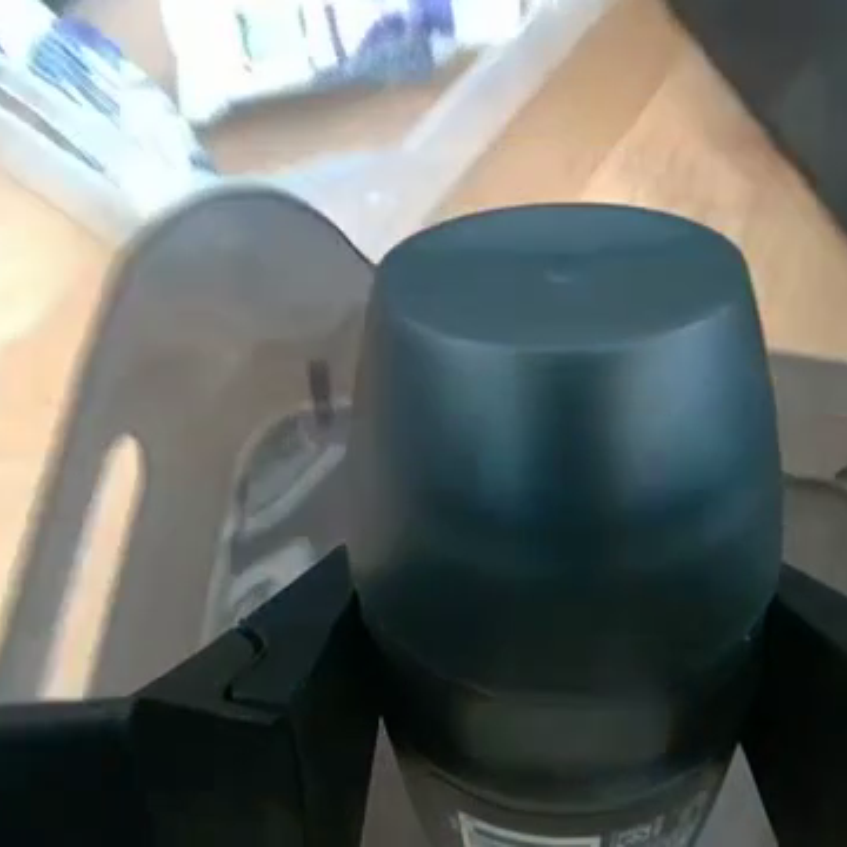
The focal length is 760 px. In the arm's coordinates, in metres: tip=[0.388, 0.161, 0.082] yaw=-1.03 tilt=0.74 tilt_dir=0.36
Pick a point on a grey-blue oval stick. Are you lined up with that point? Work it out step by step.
Grey-blue oval stick: at (565, 448)
Where the gripper would land if lowered straight down: (554, 563)
Error right in the picture ≈ -0.010 m
Error up in the picture ≈ 0.001 m
Picture right, in the arm's axes = (cos(yaw), sin(yaw)) = (cos(-1.03), sin(-1.03)) = (0.515, -0.857)
Picture up, in the arm's axes = (-sin(yaw), cos(yaw)) = (0.857, 0.515)
Move = error right × picture right + error up × picture up = -0.010 × (0.515, -0.857) + 0.001 × (0.857, 0.515) = (-0.004, 0.009) m
Goal = tip + move = (0.388, 0.161) + (-0.004, 0.009) = (0.384, 0.170) m
Length of the move = √((-0.004)² + 0.009²) = 0.010 m
Lined up (within 0.02 m)? 0.010 < 0.02, so yes
